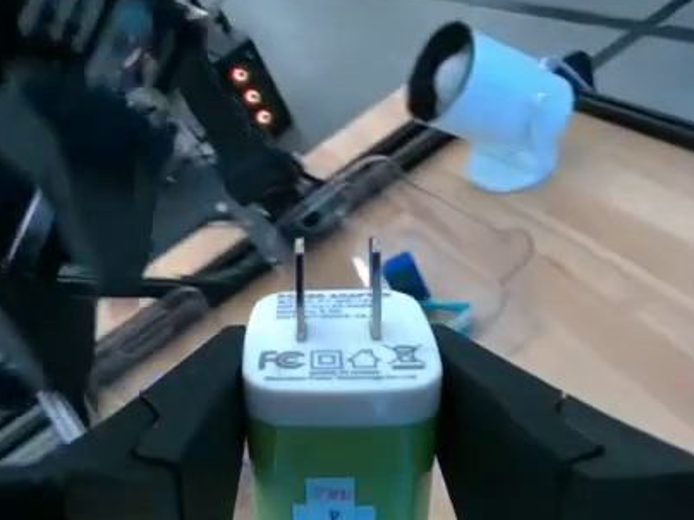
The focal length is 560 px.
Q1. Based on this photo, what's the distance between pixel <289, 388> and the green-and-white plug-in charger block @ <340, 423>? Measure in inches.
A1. 0.4 inches

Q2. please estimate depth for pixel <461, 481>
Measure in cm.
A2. 8.9 centimeters

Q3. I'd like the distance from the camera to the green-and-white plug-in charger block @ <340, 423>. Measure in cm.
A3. 8.5 centimeters

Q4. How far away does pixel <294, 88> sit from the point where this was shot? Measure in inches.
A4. 121.3 inches

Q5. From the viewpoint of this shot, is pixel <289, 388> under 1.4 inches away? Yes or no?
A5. no

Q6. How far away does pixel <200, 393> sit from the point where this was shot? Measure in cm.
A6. 7.4 centimeters

